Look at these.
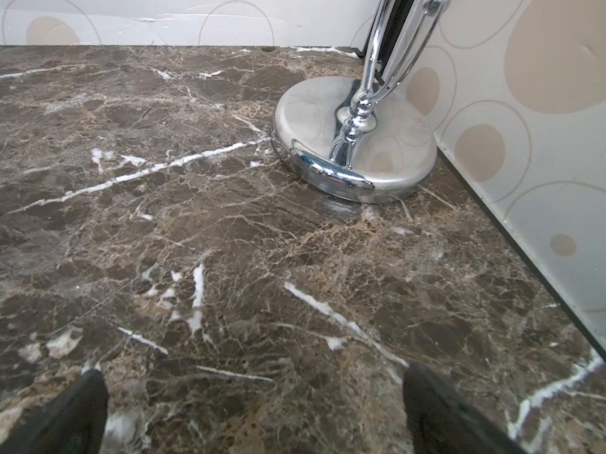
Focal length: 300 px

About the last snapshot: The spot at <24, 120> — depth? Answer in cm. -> Approximately 21.2 cm.
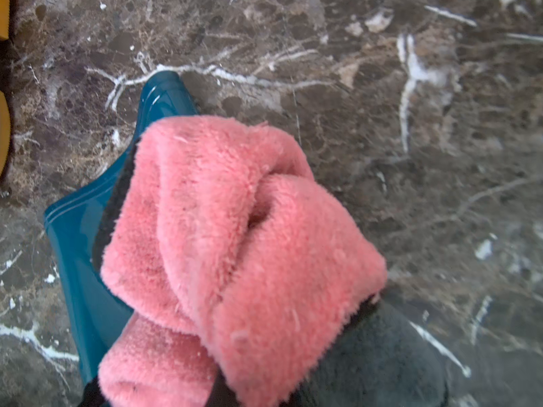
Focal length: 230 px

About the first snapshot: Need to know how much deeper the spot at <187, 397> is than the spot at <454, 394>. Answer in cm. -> I'd say 6.0 cm.
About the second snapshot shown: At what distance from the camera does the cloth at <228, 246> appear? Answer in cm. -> It's roughly 7.3 cm from the lens.
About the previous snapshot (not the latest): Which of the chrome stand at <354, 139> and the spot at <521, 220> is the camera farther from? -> The farther one is the spot at <521, 220>.
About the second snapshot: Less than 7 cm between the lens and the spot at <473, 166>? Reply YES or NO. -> NO
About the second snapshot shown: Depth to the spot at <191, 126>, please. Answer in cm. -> Roughly 8.3 cm from the viewpoint.
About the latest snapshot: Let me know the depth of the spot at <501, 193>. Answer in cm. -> Looks like 14.2 cm.
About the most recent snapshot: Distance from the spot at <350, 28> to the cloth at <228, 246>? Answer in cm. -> Somewhere around 16.7 cm.
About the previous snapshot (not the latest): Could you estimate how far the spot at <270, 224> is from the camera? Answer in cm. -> 21.4 cm, roughly.
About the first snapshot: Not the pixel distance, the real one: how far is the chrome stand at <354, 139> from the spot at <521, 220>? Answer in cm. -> About 19.2 cm, straight-line.
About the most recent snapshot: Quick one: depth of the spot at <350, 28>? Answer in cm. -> The camera is 16.0 cm from the spot at <350, 28>.
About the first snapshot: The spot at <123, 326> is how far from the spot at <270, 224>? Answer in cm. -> Approximately 11.0 cm.
